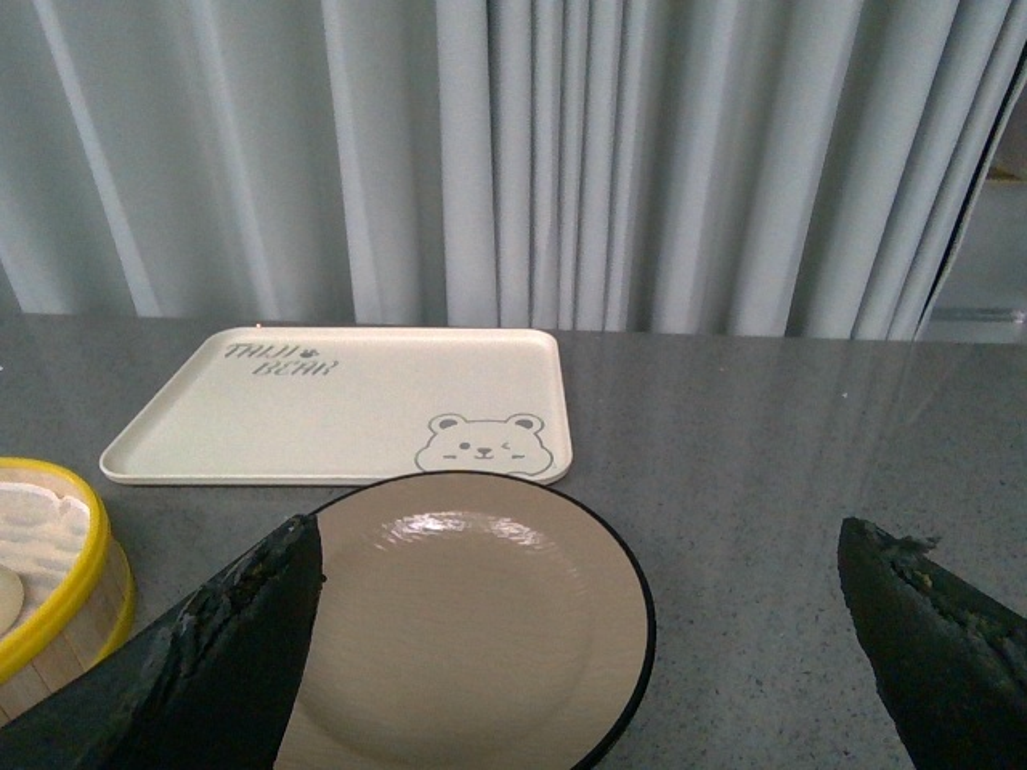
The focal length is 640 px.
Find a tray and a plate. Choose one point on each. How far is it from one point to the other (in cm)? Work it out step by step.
Tray: pixel (323, 409), depth: about 58.8 cm
Plate: pixel (467, 644), depth: about 35.3 cm
Gap across the image: about 19.4 cm
Depth gap = 58.8 - 35.3 = 23.5 cm
Straight-line distance = sqrt(gap across the image^2 + depth gap^2) = sqrt(19.4^2 + 23.5^2) = 30.5 cm
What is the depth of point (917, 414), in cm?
59.5
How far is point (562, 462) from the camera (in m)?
0.518
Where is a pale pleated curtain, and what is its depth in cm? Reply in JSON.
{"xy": [642, 161], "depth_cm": 65.4}
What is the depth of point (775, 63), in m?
0.605
